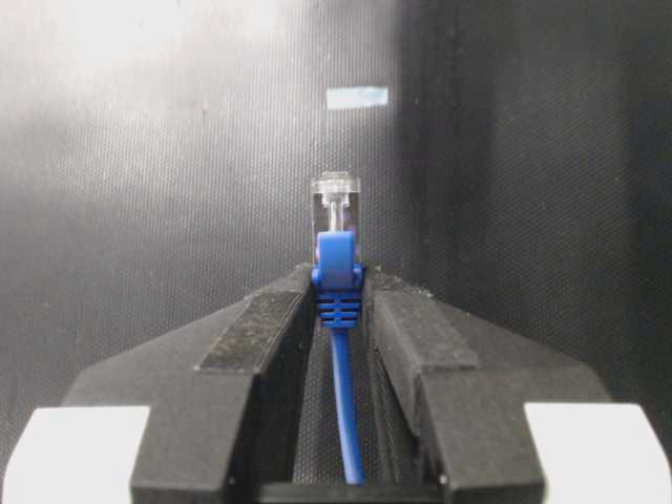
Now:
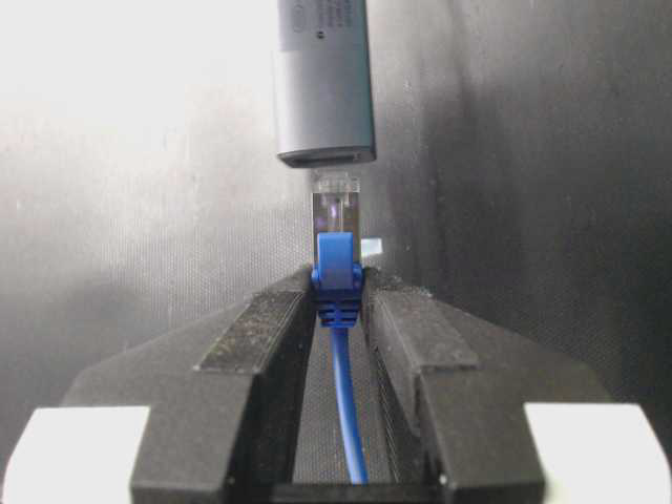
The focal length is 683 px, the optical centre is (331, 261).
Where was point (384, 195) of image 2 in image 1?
[396, 39]
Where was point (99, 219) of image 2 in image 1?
[68, 39]
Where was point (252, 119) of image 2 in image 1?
out of view
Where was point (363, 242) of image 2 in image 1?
[368, 88]
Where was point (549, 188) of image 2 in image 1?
[579, 46]
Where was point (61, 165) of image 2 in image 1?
out of view
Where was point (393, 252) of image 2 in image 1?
[400, 102]
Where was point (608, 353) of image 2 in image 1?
[625, 227]
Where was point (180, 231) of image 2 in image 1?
[160, 59]
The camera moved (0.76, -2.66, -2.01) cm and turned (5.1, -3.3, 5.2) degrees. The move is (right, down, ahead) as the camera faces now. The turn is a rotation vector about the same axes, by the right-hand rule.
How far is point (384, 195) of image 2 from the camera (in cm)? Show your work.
Match in image 1: (396, 39)
Lens distortion: small
Without the rotation = (396, 39) rotated by (-5.1, 3.3, -5.2) degrees = (416, 97)
Disparity in y = 97 - 195 = -98 px
Pixels from centre = 97 - 261 = -164 px
Depth = (focal length × move down - pixels from centre × move ahead) / disparity = (683 × (-2.66) - (-164) × (-2.01)) / (-98) = (-1816.78 - 329.64) / (-98) = -2146.42 / (-98) = 21.9 cm
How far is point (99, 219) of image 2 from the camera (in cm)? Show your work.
Match in image 1: (68, 39)
Lens distortion: small
Without the rotation = (68, 39) rotated by (-5.1, 3.3, -5.2) degrees = (102, 130)
Disparity in y = 130 - 219 = -89 px
Pixels from centre = 130 - 261 = -131 px
Depth = (focal length × move down - pixels from centre × move ahead) / disparity = (683 × (-2.66) - (-131) × (-2.01)) / (-89) = (-1816.78 - 263.31) / (-89) = -2080.09 / (-89) = 23.4 cm
